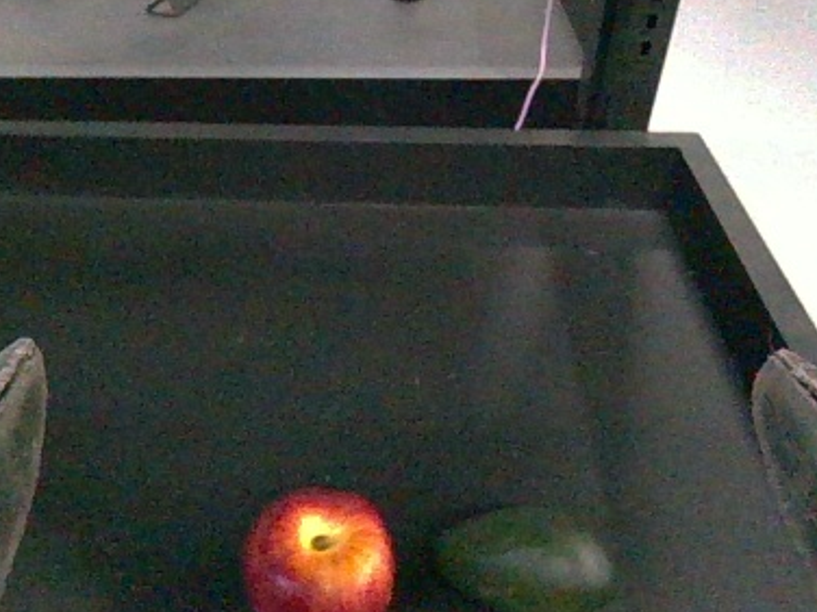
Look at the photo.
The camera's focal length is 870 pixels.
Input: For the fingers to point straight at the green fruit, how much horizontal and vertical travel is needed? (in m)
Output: right: 0.09, down: 0.33
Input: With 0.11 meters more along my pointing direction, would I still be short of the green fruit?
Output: Yep
